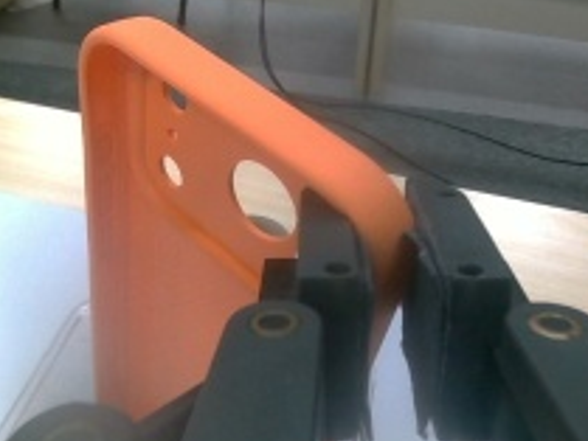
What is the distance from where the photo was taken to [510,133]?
156.0 cm

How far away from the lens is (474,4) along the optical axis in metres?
1.323

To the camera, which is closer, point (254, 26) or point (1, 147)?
point (1, 147)

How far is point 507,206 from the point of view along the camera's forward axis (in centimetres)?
37.2

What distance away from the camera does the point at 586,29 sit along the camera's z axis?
130.0cm

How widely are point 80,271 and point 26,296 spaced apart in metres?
0.026

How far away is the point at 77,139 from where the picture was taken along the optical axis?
0.414m

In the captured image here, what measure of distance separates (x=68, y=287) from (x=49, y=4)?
1.921m

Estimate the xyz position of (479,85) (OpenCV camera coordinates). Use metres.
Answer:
(0.512, -0.373, 1.646)

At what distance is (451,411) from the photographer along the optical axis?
0.238 ft

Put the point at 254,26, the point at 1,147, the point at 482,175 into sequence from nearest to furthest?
1. the point at 1,147
2. the point at 482,175
3. the point at 254,26

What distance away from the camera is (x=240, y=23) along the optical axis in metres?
1.834

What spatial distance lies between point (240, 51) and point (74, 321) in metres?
1.541

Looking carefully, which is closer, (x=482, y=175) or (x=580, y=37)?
(x=580, y=37)

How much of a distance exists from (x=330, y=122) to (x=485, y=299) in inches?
61.01

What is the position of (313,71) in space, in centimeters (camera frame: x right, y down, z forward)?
(5.6, -41.0, 166.1)

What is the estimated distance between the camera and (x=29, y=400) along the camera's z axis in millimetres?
260

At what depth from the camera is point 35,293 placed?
29.8 cm

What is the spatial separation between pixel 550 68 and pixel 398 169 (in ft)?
1.831

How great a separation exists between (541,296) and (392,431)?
12.6cm

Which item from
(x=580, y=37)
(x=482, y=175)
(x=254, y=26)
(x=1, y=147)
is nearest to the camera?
(x=1, y=147)

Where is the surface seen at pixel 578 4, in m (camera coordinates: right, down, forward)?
(0.613, -0.467, 1.264)
